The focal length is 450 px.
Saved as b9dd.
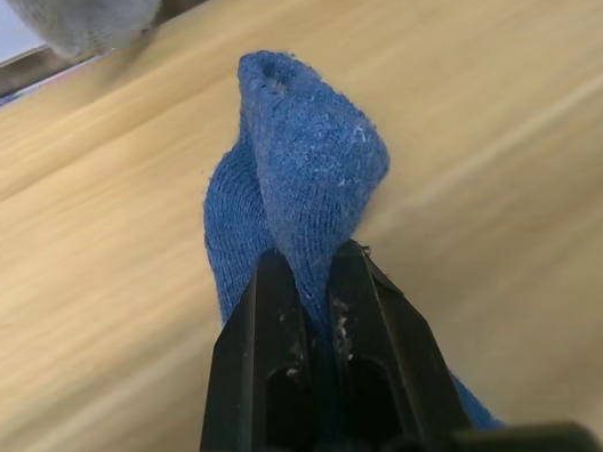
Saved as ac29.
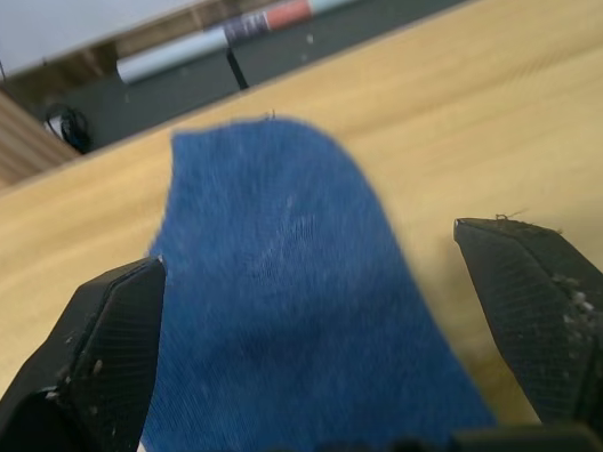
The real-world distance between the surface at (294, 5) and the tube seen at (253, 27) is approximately 100 mm.
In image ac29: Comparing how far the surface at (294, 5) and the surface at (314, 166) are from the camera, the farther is the surface at (294, 5).
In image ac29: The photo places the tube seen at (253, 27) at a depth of 1006 mm.
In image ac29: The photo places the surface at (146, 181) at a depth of 167 mm.
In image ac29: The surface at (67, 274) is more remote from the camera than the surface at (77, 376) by 99 mm.
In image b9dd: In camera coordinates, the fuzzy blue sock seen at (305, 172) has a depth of 83 mm.
